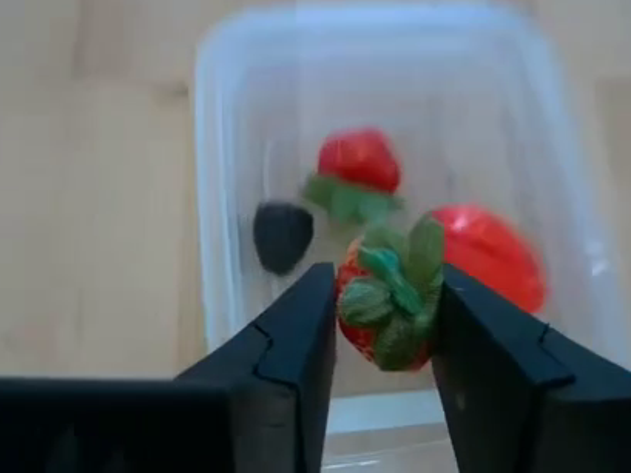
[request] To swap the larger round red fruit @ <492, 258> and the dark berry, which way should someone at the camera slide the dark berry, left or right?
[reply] right
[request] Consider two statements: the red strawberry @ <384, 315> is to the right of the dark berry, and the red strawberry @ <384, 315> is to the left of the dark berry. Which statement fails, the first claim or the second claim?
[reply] the second claim
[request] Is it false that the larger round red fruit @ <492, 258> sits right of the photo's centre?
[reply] no
